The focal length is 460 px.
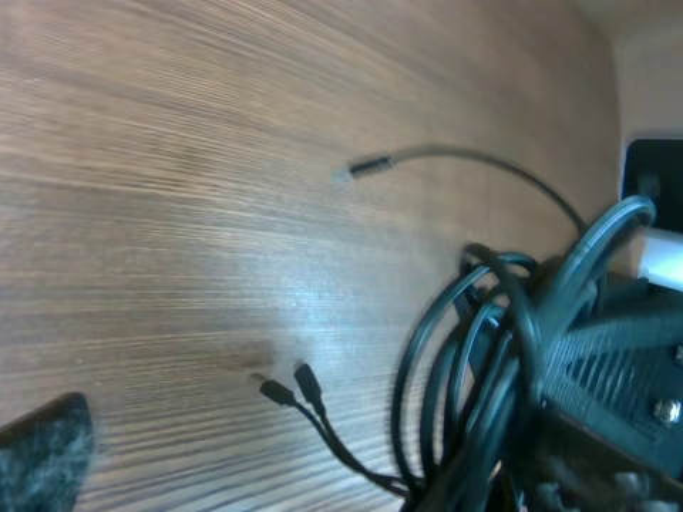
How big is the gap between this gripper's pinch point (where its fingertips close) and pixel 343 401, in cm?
25.7

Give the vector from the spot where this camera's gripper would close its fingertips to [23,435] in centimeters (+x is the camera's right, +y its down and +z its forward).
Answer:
(-4.2, -0.5, -2.6)

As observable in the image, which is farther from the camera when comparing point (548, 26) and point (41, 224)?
point (548, 26)

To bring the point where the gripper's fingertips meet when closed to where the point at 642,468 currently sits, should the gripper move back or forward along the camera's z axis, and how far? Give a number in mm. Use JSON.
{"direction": "back", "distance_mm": 26}

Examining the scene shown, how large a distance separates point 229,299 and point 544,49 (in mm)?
583

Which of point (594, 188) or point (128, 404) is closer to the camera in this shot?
point (128, 404)

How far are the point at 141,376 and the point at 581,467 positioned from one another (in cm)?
22.3

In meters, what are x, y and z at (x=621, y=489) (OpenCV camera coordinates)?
(0.039, 0.033, 0.067)

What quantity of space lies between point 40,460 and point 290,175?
0.27m

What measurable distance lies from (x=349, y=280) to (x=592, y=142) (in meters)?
0.58

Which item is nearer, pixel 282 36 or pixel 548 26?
pixel 282 36

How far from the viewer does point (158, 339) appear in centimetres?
24.9

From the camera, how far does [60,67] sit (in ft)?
0.74

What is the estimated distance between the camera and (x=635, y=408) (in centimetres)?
15.4

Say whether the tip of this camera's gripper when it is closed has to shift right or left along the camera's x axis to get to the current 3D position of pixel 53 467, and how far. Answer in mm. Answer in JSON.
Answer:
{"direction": "left", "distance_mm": 43}

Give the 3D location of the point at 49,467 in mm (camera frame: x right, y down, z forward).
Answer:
(-50, 36, 75)

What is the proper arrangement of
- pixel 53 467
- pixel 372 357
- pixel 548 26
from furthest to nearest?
pixel 548 26, pixel 372 357, pixel 53 467

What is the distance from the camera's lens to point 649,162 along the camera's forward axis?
195 mm

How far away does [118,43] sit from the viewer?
0.25 meters

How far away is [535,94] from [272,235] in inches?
18.26

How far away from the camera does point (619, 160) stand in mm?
821

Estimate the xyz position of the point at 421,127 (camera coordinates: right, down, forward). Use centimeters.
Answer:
(7.4, -11.9, 43.3)

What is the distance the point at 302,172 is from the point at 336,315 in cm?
10.7

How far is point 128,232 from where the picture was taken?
24.2 centimetres

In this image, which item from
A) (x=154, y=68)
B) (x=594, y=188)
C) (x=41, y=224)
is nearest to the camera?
(x=41, y=224)

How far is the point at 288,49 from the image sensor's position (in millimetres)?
330

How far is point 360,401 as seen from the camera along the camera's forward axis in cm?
35.2
